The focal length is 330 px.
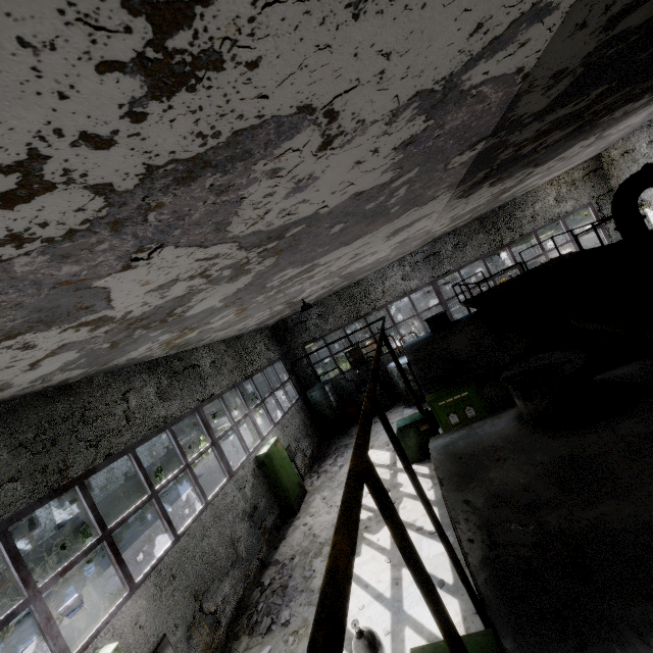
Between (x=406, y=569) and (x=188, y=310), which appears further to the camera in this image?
(x=406, y=569)

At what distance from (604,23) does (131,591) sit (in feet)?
35.0

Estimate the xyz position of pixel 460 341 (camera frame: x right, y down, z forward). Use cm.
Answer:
(396, 44, 965)

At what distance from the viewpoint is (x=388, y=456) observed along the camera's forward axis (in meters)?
12.4

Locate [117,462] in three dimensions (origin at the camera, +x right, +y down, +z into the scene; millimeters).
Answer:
(-20380, 13304, 31891)

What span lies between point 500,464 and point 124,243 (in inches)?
151

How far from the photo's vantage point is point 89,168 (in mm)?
1809

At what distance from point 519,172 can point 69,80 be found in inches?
425

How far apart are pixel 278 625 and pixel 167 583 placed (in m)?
2.65

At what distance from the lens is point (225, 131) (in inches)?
80.4

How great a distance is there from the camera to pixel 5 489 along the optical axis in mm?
5254

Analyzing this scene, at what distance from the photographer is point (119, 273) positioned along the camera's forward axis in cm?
322

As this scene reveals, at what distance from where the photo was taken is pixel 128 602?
19.9ft

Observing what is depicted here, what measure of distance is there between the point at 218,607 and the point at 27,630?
12700 mm

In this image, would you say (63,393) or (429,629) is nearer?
(429,629)

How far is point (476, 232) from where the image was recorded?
1647 centimetres

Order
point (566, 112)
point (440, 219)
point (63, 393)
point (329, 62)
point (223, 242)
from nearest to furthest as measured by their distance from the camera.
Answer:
1. point (329, 62)
2. point (223, 242)
3. point (566, 112)
4. point (63, 393)
5. point (440, 219)

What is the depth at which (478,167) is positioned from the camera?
6.23 meters

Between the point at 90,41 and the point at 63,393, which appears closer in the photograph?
the point at 90,41

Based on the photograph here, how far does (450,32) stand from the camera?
7.12ft

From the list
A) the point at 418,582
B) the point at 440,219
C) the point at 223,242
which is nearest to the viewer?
the point at 418,582

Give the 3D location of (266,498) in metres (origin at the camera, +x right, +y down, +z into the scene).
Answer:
(-2.05, 5.91, 11.23)

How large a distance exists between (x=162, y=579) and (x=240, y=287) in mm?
6332
